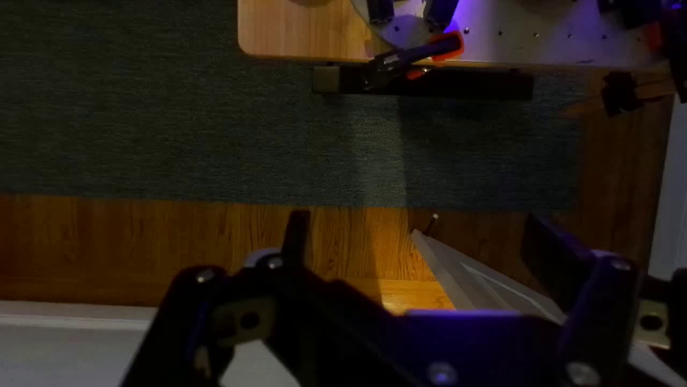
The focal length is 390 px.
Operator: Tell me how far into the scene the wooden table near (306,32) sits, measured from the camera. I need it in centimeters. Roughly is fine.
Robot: ~47 cm
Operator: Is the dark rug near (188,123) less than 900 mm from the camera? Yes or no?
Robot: no
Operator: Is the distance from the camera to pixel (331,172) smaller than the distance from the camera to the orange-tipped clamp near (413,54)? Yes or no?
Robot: no
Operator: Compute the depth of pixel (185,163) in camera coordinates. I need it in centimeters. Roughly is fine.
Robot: ~133 cm
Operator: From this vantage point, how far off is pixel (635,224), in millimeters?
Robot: ~1375 mm
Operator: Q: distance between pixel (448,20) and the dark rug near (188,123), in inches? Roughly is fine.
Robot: ~43 in
